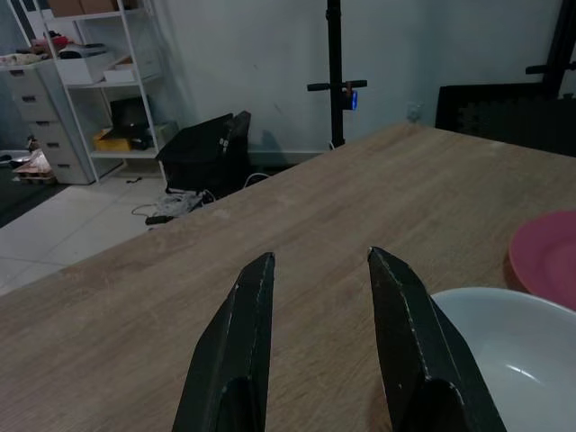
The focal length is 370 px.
[request] Pixel <553, 242> — depth? Give it in cm. Answer in a sentence.
[reply] Relative to the camera, pixel <553, 242> sits at a depth of 36.1 cm.
[request] What's the distance from my viewpoint to pixel <94, 355>? Give it in cm. Answer in a sentence.
[reply] Pixel <94, 355> sits 29.7 cm from the camera.
[request] From where the camera sits, does pixel <209, 243> lie nearer than pixel <404, 355>? (yes/no)
[reply] No.
[request] Find the real distance, not the image one, between pixel <94, 355> and pixel <553, 242>. Give it in cm. Answer in a sentence.
[reply] Going straight from pixel <94, 355> to pixel <553, 242> covers 43.3 cm.
[request] From the camera's point of view, which is nearer: pixel <219, 364> or pixel <500, 196>? Answer in a sentence.
[reply] Looking at pixel <219, 364> and pixel <500, 196>, what sits nearer the lens is pixel <219, 364>.
